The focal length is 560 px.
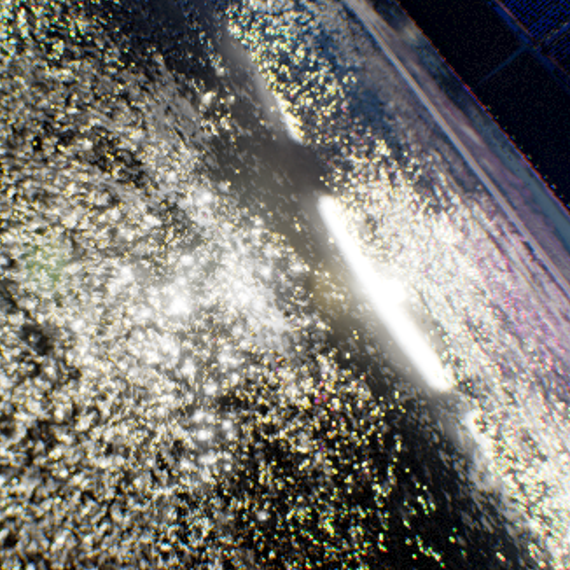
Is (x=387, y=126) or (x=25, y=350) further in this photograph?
(x=387, y=126)

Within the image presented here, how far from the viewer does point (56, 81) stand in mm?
1320

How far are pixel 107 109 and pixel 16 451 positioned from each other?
39.0 inches

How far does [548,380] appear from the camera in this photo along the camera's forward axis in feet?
10.2

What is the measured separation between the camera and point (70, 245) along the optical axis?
1.04m

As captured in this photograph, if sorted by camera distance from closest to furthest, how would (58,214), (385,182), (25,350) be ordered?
1. (25,350)
2. (58,214)
3. (385,182)

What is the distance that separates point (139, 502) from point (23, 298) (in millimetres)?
381

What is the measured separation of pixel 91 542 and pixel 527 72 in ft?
45.7

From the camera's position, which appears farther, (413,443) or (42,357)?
(413,443)

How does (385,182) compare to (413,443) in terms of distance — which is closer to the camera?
(413,443)

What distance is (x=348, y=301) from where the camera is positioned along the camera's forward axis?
185 cm

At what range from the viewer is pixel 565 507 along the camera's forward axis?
220 cm

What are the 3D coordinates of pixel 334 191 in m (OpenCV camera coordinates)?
(0.19, -0.39, 2.40)

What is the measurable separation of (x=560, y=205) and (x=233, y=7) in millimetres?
10335

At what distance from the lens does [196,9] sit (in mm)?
2479

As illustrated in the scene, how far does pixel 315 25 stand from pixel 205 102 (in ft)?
9.41

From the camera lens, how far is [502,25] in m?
13.0

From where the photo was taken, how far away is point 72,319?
36.9 inches

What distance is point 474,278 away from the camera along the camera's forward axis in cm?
326

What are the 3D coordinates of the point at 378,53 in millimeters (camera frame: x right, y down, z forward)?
(933, -2444, 6090)

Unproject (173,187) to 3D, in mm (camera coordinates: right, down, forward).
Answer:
(-300, -258, 1449)

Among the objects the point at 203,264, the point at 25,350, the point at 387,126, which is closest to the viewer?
the point at 25,350

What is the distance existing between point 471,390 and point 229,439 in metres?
1.37
